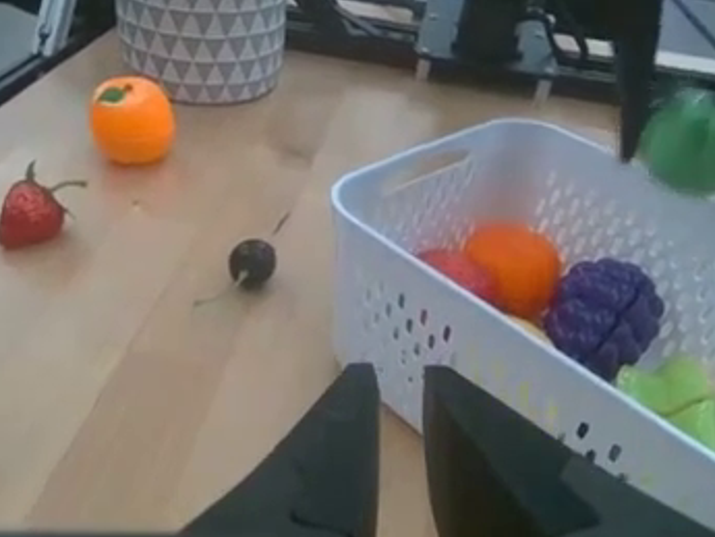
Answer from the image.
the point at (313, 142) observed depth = 494mm
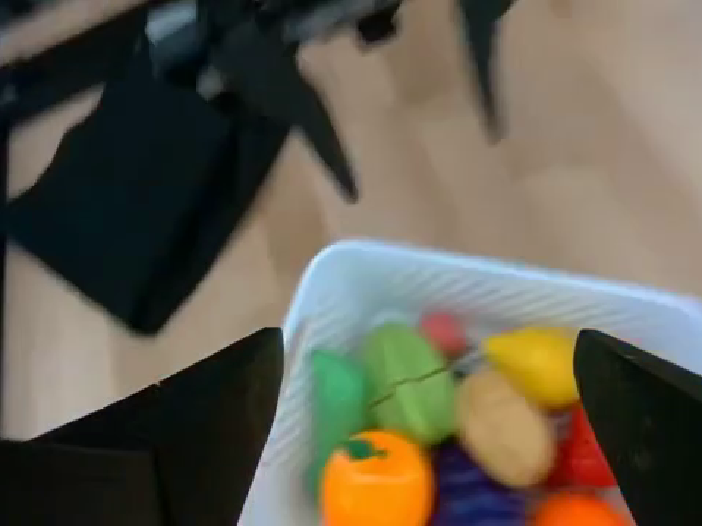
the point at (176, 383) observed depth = 76mm
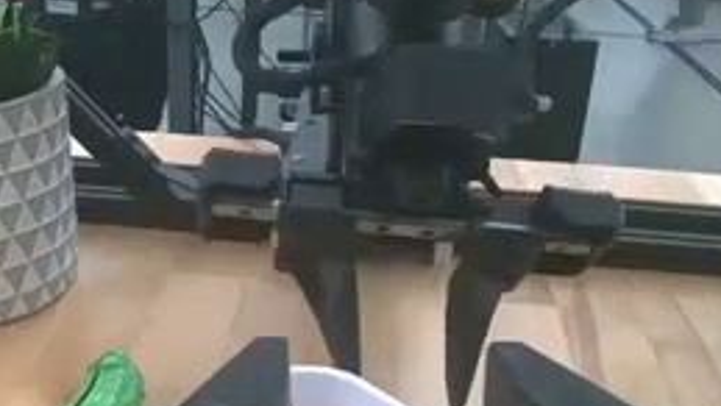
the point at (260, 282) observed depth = 558mm
